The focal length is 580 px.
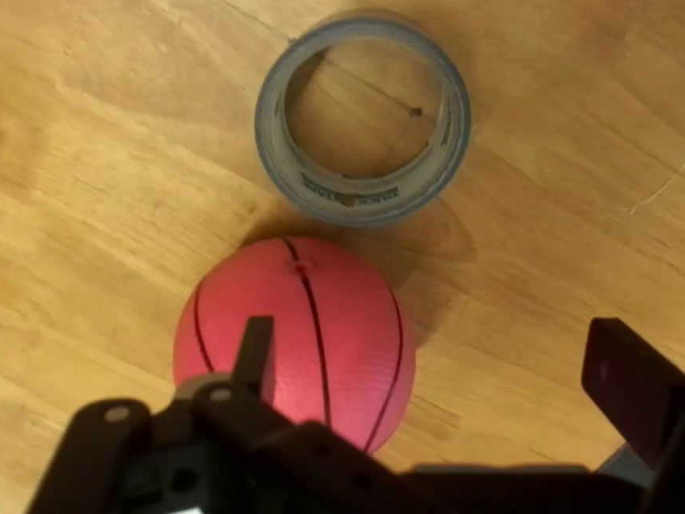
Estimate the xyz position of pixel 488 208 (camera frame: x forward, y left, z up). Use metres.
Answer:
(0.314, -0.078, 0.026)

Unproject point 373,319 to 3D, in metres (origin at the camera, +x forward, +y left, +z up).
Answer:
(0.251, -0.013, -0.027)

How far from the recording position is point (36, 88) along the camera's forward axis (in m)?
0.295

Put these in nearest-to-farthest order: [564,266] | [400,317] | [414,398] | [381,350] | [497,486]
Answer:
[497,486] < [381,350] < [400,317] < [564,266] < [414,398]

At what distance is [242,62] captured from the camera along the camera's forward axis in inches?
11.24

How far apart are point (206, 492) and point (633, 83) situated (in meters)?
0.272

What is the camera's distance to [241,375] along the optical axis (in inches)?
4.91

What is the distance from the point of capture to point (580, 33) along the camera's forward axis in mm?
276

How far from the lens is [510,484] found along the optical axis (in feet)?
0.308

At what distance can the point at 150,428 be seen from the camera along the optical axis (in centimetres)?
10.8

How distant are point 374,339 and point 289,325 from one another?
1.51 inches

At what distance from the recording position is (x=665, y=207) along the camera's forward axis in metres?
0.312

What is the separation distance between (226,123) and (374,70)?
0.263 ft

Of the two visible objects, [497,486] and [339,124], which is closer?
[497,486]

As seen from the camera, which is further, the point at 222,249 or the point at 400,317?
the point at 222,249

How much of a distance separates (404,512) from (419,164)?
22.8 centimetres

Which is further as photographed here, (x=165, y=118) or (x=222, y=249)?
(x=222, y=249)

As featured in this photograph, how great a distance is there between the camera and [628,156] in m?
0.300

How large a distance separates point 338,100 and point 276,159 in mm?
55

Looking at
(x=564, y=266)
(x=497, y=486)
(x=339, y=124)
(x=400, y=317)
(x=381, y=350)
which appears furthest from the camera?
(x=564, y=266)

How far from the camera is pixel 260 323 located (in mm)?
148

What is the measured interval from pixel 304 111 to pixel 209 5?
0.067 meters

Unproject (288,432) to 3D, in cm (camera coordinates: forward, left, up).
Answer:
(9.5, 0.9, -2.9)
